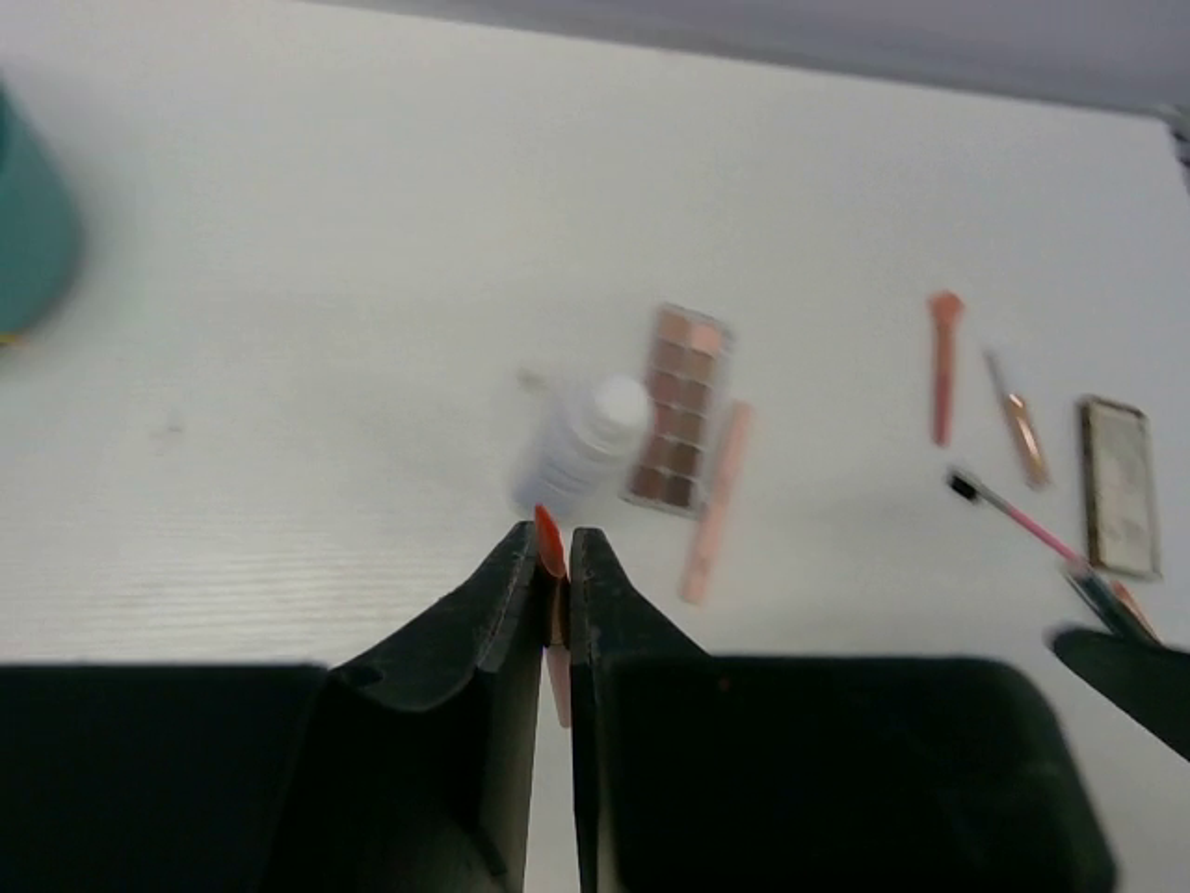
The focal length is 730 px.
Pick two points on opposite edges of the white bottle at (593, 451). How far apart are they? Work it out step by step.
True span ≈ 3.8 cm
Endpoints: (543, 424), (623, 468)
Span in pixels = √((623 - 543)² + (468 - 424)²) = 91 px
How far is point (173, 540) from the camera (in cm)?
36.0
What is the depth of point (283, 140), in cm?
43.1
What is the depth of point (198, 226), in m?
0.404
